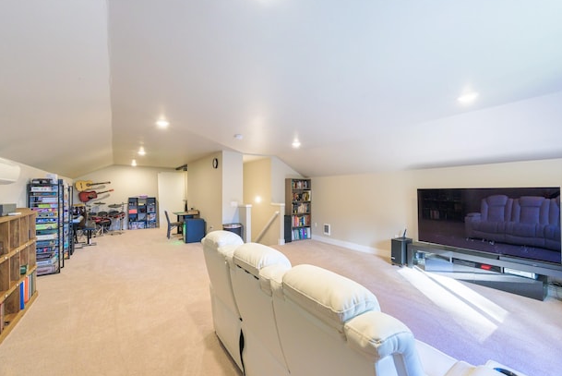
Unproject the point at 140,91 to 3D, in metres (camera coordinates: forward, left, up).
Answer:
(2.39, 1.41, 0.96)

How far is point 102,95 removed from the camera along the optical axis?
93.6 inches

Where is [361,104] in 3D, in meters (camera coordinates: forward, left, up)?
(2.60, -0.86, 0.89)

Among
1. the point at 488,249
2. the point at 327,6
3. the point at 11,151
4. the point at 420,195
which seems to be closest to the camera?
the point at 327,6

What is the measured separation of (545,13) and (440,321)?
2604 mm

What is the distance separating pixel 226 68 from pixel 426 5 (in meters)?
1.40

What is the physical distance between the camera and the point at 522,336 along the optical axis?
7.29 feet

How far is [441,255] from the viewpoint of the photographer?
155 inches

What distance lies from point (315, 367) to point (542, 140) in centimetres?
367

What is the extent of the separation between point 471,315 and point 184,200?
27.9ft

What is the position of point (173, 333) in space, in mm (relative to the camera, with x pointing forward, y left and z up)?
(2216, 1009, -1366)

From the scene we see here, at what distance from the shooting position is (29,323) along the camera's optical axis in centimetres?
233

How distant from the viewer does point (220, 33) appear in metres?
1.55

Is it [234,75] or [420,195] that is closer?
[234,75]

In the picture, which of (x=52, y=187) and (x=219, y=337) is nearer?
(x=219, y=337)

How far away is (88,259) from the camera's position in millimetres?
4557

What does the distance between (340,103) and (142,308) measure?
3.18 m

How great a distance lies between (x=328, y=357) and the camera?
86 cm

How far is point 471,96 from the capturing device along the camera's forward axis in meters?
2.32

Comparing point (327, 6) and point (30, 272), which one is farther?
point (30, 272)

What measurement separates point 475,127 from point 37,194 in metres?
6.38

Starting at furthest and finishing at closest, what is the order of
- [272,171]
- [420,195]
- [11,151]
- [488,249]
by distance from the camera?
1. [272,171]
2. [420,195]
3. [488,249]
4. [11,151]

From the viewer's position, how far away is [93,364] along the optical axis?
5.95ft
